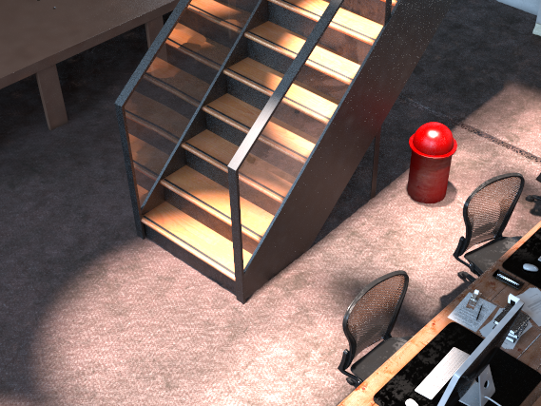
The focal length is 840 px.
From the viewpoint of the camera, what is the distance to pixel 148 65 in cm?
628

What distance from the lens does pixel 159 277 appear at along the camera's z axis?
6.72 metres

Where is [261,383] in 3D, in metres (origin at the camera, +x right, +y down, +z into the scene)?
(-0.06, 1.27, 5.88)

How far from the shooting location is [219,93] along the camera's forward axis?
7.05m

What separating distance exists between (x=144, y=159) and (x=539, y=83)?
4.51 m

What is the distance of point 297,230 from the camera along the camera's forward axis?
21.8 feet

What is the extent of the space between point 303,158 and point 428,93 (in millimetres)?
2937

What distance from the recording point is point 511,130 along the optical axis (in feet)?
27.0

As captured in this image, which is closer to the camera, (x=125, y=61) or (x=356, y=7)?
(x=356, y=7)

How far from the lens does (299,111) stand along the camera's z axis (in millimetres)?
5986

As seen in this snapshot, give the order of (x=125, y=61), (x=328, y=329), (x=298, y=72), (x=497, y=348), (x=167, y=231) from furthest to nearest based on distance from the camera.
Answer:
1. (x=125, y=61)
2. (x=167, y=231)
3. (x=328, y=329)
4. (x=298, y=72)
5. (x=497, y=348)

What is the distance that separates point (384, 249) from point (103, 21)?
3.60m

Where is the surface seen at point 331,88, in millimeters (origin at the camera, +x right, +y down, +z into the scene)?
(445, -826, 6175)

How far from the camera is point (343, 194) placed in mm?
7479

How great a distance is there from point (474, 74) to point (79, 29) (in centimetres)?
406

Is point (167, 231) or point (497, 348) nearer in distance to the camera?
point (497, 348)

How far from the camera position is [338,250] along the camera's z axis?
273 inches

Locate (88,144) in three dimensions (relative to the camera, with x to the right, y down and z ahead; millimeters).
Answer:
(-1676, -540, 8108)

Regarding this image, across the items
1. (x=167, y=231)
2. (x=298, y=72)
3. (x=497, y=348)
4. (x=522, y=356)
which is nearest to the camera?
(x=497, y=348)

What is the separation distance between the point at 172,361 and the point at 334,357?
1.15 m

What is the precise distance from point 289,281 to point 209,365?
3.32 ft

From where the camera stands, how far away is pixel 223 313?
21.0 ft

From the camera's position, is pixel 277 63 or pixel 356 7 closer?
pixel 356 7
